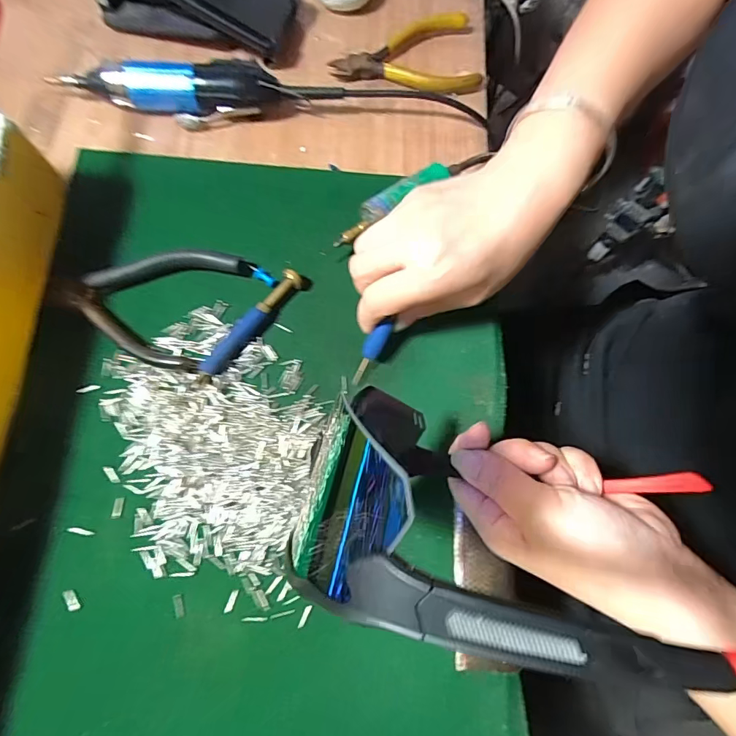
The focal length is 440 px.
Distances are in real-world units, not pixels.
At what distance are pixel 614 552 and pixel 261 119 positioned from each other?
14.47 inches

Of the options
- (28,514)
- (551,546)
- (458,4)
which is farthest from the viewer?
(458,4)

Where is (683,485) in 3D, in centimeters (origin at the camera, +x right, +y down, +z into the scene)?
(14.8, 5.5, 20.8)

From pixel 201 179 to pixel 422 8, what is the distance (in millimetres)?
267

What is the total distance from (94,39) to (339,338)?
342 millimetres

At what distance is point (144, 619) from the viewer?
24.1 centimetres

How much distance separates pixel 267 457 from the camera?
265 millimetres

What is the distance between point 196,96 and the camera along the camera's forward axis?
32.6 centimetres

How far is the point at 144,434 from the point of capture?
268 millimetres

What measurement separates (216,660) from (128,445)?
130mm

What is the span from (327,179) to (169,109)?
0.13 meters

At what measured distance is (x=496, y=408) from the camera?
11.06 inches

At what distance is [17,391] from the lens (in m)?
0.26

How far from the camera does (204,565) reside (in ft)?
0.82

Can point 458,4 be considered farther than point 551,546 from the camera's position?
Yes

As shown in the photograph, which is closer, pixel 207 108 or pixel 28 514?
pixel 28 514

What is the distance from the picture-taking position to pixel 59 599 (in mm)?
243

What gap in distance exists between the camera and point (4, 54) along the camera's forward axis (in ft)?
1.20

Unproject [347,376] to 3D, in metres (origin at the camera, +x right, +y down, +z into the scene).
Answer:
(-0.013, 0.005, 0.284)

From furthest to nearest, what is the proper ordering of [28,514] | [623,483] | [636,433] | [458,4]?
[458,4] → [636,433] → [28,514] → [623,483]

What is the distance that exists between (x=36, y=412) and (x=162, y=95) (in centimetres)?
24.1

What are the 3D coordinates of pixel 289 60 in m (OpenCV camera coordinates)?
(-0.065, -0.255, 0.367)

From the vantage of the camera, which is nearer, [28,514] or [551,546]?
[551,546]
